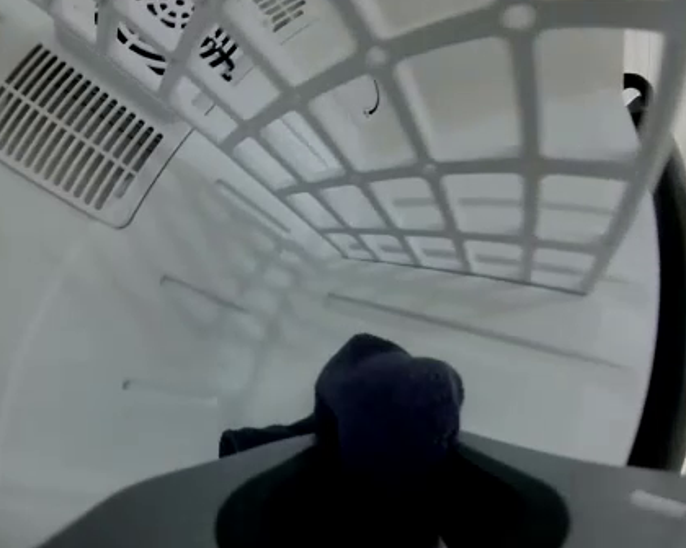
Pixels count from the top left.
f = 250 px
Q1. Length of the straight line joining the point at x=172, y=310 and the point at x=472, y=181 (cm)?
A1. Best guess: 17.3 centimeters.

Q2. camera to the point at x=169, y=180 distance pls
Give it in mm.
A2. It's 111 millimeters away.

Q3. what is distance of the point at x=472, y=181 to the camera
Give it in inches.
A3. Looks like 4.9 inches.

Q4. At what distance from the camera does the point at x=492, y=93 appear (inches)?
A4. I'd estimate 5.7 inches.

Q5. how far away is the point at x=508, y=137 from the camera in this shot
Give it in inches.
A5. 4.9 inches.

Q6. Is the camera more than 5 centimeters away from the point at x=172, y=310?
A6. yes

